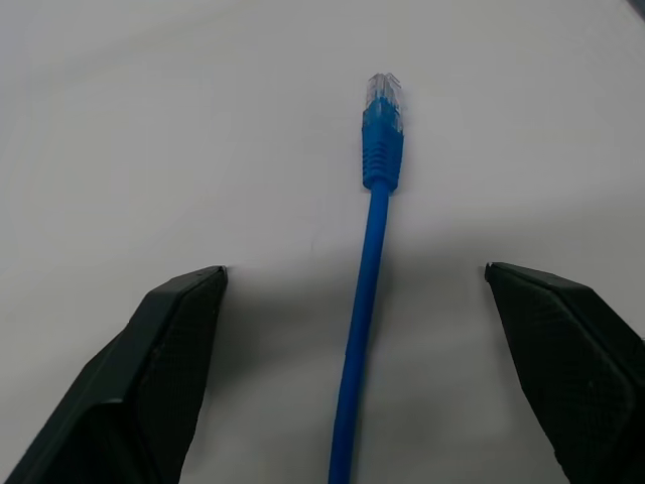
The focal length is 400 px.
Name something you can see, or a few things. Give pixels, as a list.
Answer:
- blue cable (365,293)

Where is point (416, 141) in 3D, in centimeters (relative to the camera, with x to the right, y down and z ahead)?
(2.8, -2.9, 11.4)

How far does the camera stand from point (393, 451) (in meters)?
0.09

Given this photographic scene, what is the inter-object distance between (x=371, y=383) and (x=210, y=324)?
3.9 centimetres

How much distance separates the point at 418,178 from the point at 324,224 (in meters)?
0.03

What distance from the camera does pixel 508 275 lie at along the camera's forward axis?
3.51 inches

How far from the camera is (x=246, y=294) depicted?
99 millimetres

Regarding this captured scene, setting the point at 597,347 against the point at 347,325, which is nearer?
the point at 597,347

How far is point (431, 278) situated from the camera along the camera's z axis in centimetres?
10.0

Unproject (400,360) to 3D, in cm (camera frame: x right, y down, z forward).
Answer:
(2.0, 2.8, 9.4)

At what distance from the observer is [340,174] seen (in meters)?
0.11

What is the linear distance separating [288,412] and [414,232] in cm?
5.4

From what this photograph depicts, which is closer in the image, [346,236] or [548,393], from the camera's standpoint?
[548,393]

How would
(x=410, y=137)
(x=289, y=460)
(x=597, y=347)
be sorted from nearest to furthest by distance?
(x=597, y=347), (x=289, y=460), (x=410, y=137)

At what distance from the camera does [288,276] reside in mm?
101

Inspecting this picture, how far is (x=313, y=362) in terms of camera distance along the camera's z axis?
0.307 ft

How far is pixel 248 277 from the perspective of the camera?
101 mm

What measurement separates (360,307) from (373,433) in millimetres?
28
